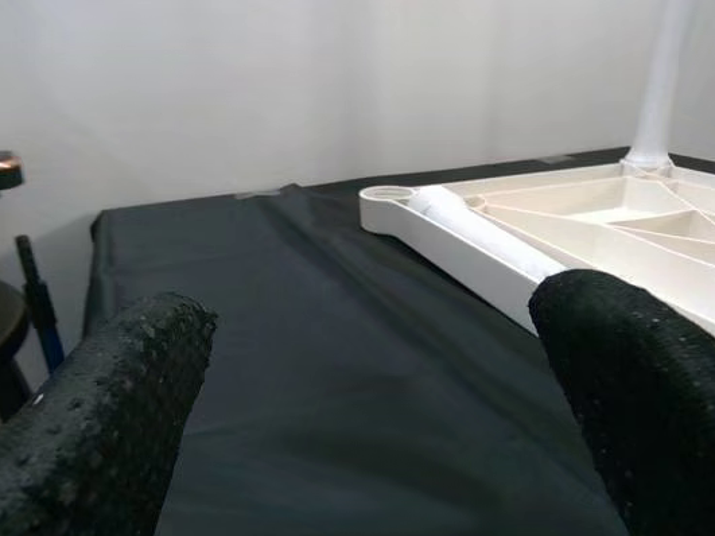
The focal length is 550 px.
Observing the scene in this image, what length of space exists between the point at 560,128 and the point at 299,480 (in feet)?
2.40

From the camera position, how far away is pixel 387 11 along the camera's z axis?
2.168 ft

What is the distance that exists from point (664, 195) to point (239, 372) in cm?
44.7

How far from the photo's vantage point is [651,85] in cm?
59.7

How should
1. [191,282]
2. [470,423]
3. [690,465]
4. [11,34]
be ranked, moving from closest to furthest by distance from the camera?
[690,465] → [470,423] → [191,282] → [11,34]

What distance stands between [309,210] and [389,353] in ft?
0.94

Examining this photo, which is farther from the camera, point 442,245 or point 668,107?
point 668,107

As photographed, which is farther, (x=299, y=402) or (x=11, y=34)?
(x=11, y=34)

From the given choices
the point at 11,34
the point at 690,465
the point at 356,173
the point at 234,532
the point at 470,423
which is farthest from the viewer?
the point at 356,173

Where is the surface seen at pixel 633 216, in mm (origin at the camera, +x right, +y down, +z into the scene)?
(256, -48, 518)

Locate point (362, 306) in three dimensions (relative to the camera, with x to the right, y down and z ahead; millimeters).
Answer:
(4, 25, 358)

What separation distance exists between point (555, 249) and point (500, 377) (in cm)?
12.8

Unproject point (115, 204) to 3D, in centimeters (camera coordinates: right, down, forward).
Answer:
(-26.8, -7.0, 60.2)

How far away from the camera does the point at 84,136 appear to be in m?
0.57

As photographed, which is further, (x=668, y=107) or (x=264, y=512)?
(x=668, y=107)

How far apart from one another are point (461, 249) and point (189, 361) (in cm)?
32.9

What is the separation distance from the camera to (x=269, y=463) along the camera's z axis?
227mm

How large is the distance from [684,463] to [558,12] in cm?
82.4

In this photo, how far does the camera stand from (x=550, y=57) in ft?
2.54

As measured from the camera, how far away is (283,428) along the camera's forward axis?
0.25 metres

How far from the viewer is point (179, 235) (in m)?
0.51

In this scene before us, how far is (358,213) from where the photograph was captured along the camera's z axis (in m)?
0.55

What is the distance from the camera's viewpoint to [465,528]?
0.20 metres
